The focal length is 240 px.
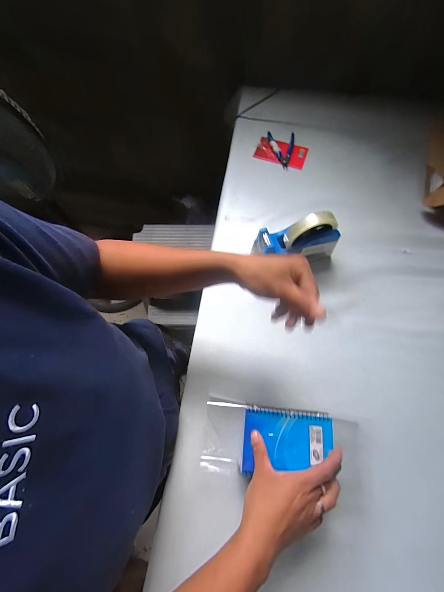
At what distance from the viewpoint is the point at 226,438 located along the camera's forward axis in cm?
39.6

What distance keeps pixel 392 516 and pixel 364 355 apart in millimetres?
240

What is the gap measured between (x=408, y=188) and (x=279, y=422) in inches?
23.84

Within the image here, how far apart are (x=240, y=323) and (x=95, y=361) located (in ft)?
0.974

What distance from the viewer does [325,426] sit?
355 millimetres

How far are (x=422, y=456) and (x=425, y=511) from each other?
75mm

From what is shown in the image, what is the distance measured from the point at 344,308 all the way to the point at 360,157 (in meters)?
0.418

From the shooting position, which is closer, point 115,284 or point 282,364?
point 115,284

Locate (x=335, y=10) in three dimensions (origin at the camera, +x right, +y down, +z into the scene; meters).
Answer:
(0.232, -0.584, 0.485)

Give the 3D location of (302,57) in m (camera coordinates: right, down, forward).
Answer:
(0.189, -0.560, 0.554)

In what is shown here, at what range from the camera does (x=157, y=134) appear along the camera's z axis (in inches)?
32.06

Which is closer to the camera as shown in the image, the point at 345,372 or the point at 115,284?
the point at 115,284

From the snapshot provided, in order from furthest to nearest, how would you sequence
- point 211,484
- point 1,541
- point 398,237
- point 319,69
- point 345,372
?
point 319,69
point 398,237
point 345,372
point 211,484
point 1,541

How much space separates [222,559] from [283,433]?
155 millimetres

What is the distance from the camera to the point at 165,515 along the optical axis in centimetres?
34.7

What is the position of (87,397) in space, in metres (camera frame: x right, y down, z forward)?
(-0.109, 0.082, 0.192)

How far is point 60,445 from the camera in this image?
0.169m

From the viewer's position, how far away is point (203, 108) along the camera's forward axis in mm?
740

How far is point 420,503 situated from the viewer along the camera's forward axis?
0.368 m

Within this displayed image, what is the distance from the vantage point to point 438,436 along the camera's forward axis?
40.7 centimetres

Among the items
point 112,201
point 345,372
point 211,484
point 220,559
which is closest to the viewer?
point 220,559

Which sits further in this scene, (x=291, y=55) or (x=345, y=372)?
(x=291, y=55)

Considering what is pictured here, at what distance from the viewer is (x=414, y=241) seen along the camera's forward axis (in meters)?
0.517
